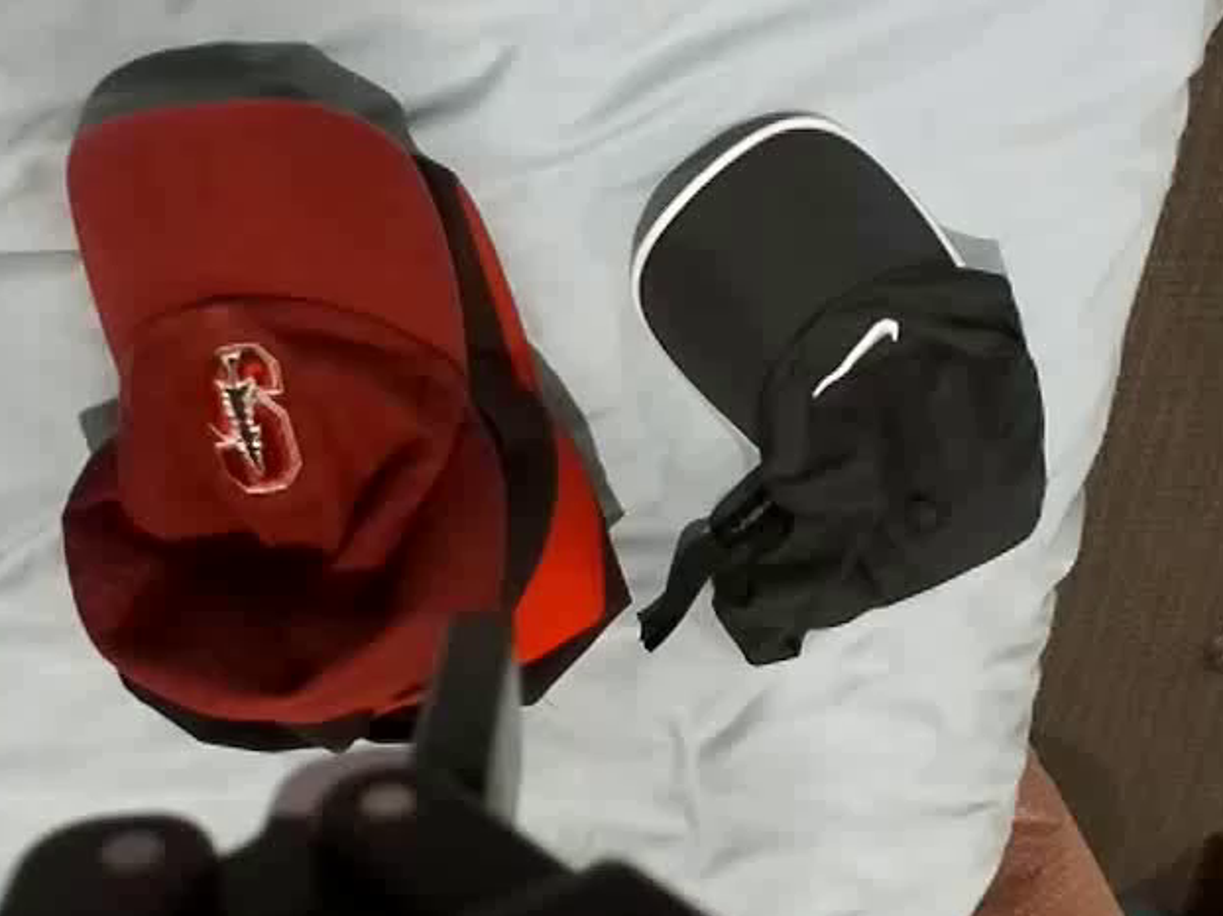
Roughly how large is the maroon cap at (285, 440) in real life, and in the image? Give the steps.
Physical size ≈ 22.9 cm
Opposite edges: (285, 101), (285, 724)
Size in pixels = 724 - 101 = 623 px
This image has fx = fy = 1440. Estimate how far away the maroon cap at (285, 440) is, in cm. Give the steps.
Depth = focal length * physical size / size in pixels = 1440 * 22.9 / 623 = 52.9 cm
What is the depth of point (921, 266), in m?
0.598
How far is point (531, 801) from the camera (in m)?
0.765
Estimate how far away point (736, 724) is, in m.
0.758
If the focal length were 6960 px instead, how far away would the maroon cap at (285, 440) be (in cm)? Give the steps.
Depth = focal length * physical size / size in pixels = 6960 * 22.9 / 623 = 255.8 cm
